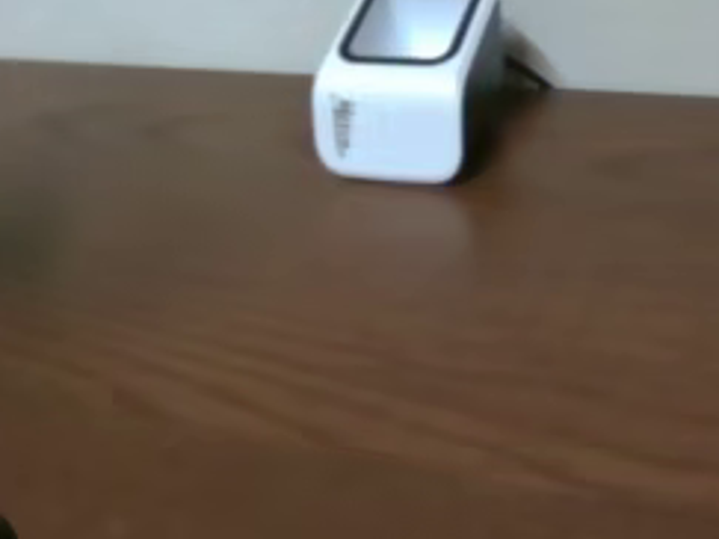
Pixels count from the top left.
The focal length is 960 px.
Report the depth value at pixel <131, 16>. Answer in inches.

Approx. 29.5 inches

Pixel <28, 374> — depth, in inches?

Approx. 17.2 inches

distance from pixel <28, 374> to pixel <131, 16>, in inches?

Approx. 15.5 inches

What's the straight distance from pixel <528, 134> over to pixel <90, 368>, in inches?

Approx. 11.2 inches

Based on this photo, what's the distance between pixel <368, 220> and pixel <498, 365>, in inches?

Approx. 5.6 inches

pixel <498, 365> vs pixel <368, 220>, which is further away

Pixel <368, 220>

